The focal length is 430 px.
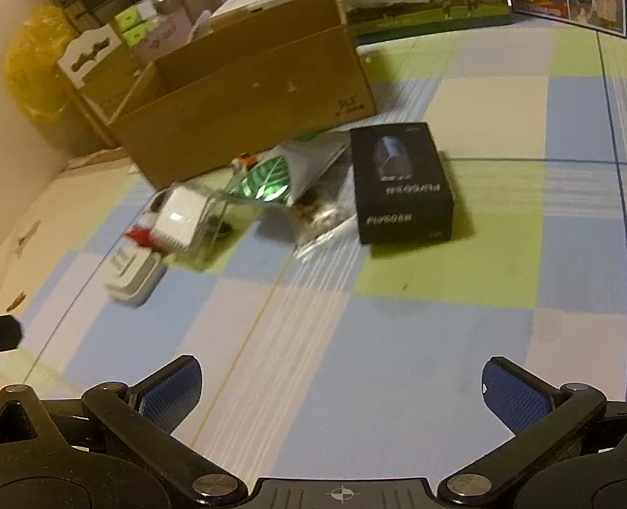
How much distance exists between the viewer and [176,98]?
0.480m

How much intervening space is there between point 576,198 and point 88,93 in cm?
145.5

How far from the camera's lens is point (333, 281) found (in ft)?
1.188

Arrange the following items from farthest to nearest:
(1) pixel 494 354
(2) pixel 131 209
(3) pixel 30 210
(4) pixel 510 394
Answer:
(3) pixel 30 210, (2) pixel 131 209, (1) pixel 494 354, (4) pixel 510 394

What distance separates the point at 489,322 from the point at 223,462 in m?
0.215

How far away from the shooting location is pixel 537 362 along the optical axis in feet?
0.816

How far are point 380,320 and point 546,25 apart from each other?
0.555 metres

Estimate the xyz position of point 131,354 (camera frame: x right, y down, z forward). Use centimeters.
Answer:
(-17.9, 9.7, 39.0)

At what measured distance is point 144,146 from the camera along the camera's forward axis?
1.737 ft

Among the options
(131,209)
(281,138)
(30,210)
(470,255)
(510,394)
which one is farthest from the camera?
(30,210)

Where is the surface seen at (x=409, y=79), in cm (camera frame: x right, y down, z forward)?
(12.7, -23.8, 54.3)

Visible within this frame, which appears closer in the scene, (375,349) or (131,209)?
(375,349)

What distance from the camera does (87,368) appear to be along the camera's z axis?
40.0 cm

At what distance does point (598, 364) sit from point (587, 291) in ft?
0.193

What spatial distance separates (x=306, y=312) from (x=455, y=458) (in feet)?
0.553

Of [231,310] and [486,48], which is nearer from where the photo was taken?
[231,310]

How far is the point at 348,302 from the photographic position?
0.341 meters

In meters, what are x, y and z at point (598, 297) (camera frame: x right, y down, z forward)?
(0.201, 0.031, 0.258)

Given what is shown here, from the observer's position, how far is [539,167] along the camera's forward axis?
360 mm

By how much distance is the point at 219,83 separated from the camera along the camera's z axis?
1.537ft

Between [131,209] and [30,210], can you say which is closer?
[131,209]

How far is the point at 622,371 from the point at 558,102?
32.1 cm

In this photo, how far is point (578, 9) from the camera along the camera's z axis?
0.481 metres
